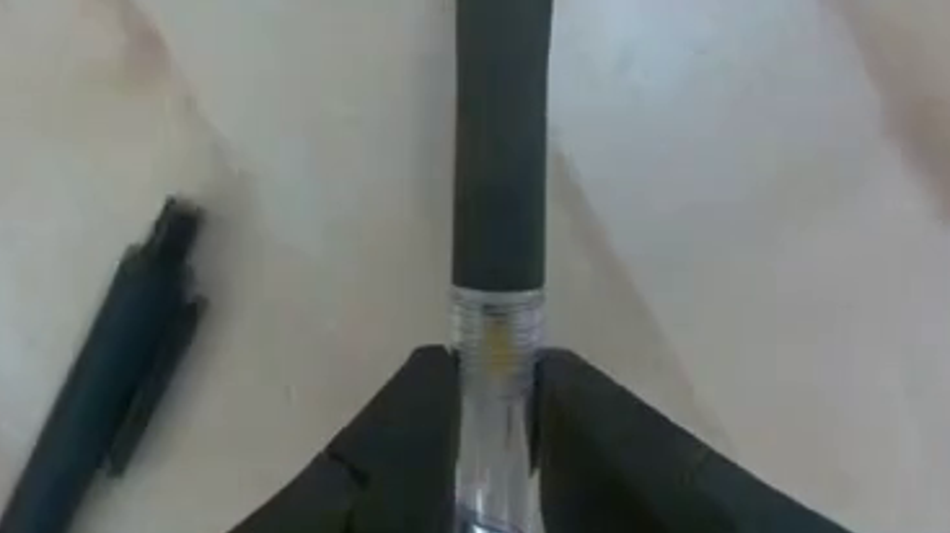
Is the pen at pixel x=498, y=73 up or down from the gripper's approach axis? Up
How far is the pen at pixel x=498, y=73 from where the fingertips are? Around 3.9 centimetres
